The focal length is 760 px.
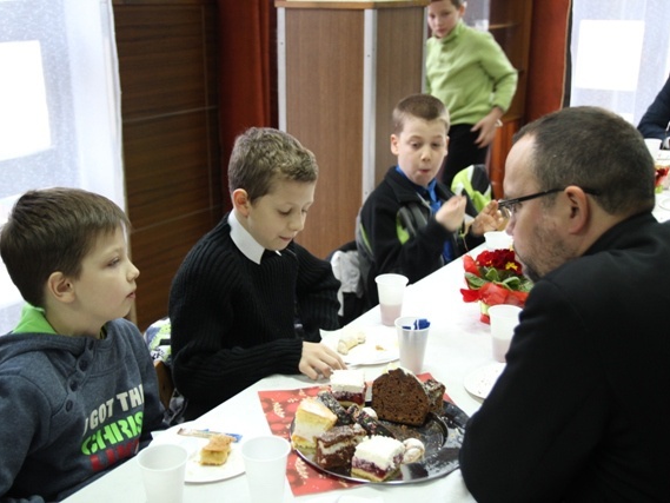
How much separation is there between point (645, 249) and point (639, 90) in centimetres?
514

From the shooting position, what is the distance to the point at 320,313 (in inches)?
88.4

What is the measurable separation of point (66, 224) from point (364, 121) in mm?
2312

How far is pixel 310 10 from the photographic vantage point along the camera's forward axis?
3704mm

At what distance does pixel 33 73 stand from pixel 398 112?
4.99 feet

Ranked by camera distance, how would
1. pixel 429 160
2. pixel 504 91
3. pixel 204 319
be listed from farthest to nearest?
pixel 504 91
pixel 429 160
pixel 204 319

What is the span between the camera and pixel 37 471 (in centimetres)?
147

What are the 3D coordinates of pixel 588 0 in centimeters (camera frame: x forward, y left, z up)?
(597, -199, 197)

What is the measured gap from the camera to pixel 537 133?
140 cm

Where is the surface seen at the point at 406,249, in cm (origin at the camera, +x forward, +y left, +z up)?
(264, -25, 1)

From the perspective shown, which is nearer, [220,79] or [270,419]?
[270,419]

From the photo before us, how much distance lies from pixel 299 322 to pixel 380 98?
172 cm

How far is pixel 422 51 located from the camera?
156 inches

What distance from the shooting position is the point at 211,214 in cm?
422

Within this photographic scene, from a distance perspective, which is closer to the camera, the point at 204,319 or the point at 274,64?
the point at 204,319

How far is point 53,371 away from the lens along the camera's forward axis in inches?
57.9

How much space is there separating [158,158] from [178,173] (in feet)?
0.58

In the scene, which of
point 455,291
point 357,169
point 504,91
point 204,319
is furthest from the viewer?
point 504,91

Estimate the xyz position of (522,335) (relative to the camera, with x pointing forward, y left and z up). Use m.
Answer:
(1.18, -0.29, -0.13)

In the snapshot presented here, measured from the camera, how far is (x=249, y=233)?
197cm

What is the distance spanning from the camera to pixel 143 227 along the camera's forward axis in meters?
3.73

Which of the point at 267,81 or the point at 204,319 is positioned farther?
the point at 267,81

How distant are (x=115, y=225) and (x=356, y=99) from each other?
2248 mm
